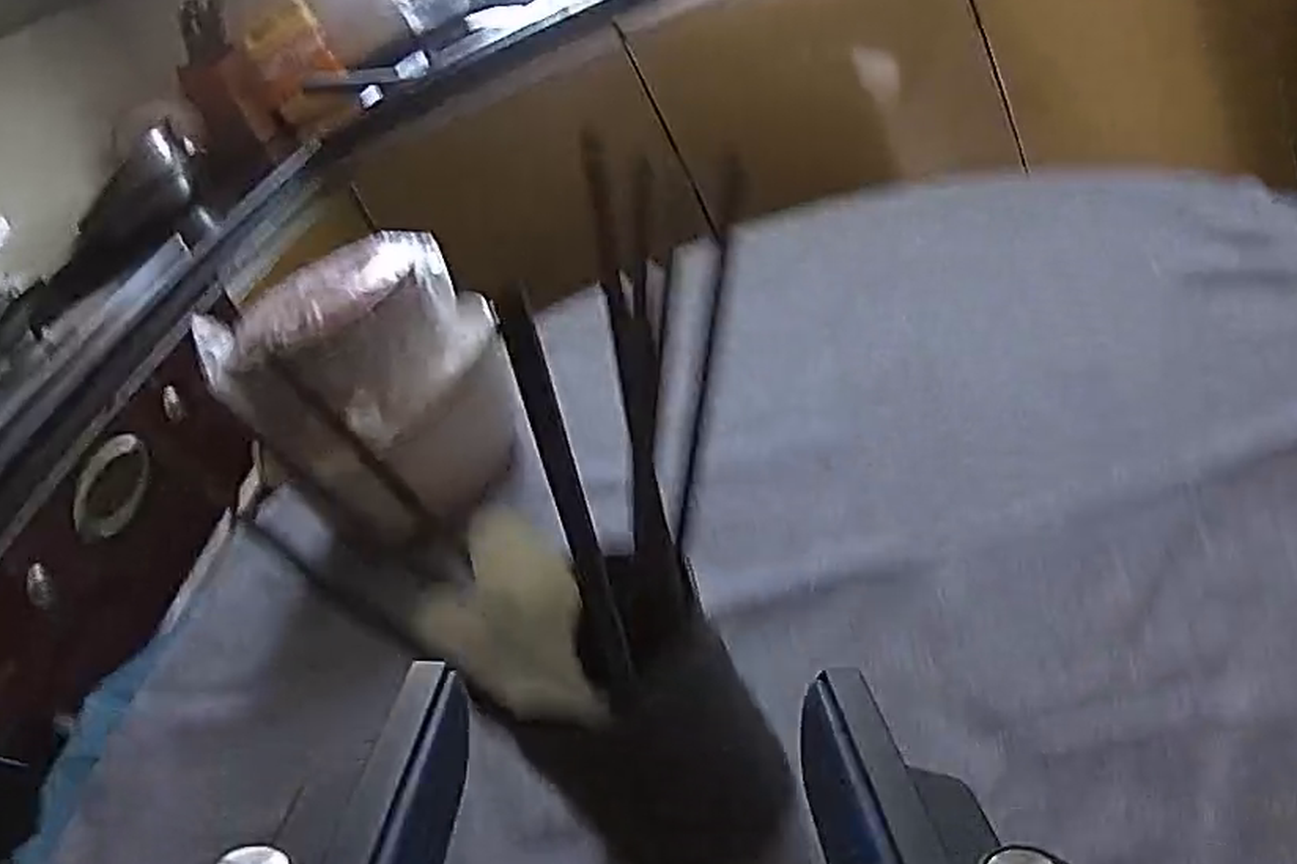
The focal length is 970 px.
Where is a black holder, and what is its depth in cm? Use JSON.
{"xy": [682, 782], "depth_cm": 29.1}
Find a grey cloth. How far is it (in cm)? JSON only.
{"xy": [1171, 542], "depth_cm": 33.7}
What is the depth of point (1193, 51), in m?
1.04
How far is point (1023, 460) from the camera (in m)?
0.41
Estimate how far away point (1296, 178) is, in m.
1.11
